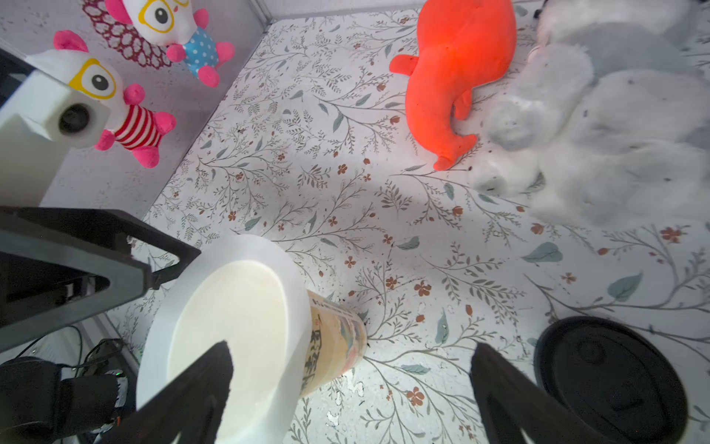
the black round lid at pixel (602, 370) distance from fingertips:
9 in
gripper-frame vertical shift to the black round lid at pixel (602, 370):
down 4 in
